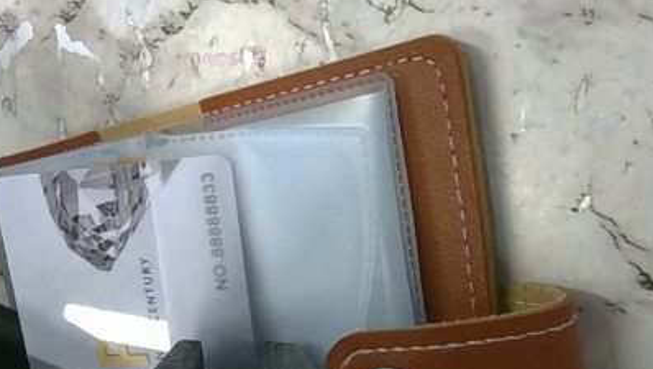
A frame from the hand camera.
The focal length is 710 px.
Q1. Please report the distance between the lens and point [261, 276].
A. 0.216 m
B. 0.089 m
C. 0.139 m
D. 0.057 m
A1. C. 0.139 m

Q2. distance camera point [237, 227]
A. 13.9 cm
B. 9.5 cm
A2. A. 13.9 cm

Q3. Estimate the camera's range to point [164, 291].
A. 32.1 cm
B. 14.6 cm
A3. B. 14.6 cm

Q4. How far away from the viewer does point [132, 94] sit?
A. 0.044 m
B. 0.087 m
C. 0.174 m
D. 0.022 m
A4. C. 0.174 m

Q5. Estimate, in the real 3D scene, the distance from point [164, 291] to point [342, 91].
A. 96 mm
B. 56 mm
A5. B. 56 mm

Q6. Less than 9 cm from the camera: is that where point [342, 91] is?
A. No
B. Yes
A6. A. No

